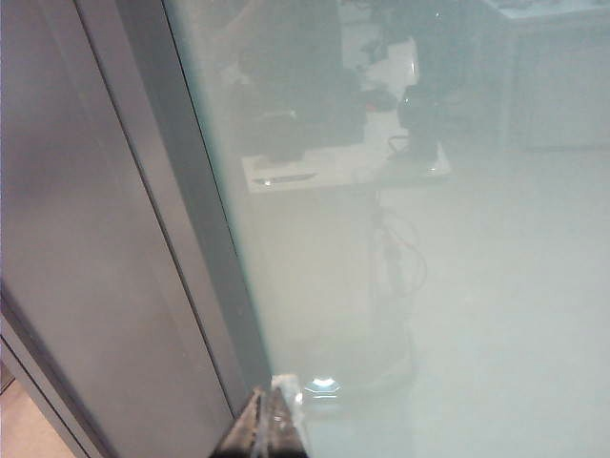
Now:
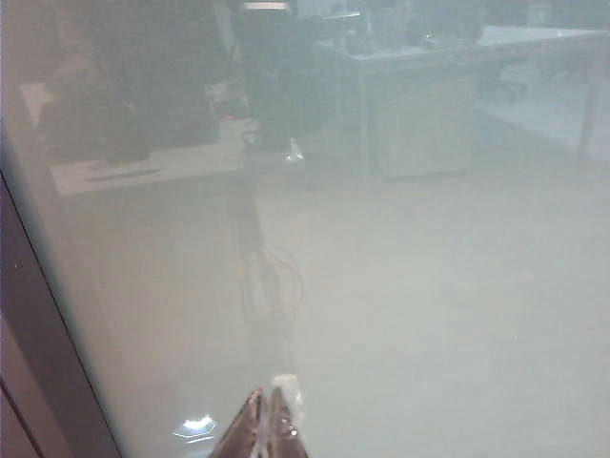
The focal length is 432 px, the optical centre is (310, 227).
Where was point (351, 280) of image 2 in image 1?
[505, 352]
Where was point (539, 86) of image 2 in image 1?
out of view
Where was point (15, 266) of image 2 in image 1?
[240, 314]
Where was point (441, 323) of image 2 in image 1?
[587, 397]
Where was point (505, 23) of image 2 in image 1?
out of view
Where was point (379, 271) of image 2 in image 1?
[534, 349]
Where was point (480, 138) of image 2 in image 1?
out of view
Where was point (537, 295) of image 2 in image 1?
out of view
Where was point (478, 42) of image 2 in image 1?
out of view
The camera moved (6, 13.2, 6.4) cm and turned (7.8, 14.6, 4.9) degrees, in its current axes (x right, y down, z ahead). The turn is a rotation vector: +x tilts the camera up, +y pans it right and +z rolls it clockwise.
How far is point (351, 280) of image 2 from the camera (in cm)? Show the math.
In image 1: (505, 352)
Lens distortion: small
With the camera's turn undone = (505, 352) rotated by (-7.8, -14.6, -4.9) degrees = (401, 393)
Shift in y = 393 − 280 = 113 px
Pixels from centre = 393 − 227 = 166 px
Depth = (focal length × move down − pixels from centre × move ahead) / shift = (432 × 13.2 − 166 × 6.4) / 113 = (5702.4 − 1062.4) / 113 = 4640 / 113 = 41.1 cm
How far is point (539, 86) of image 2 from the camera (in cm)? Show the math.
In image 1: out of view, so can't triangulate
Estimated depth ≈ 33.2 cm
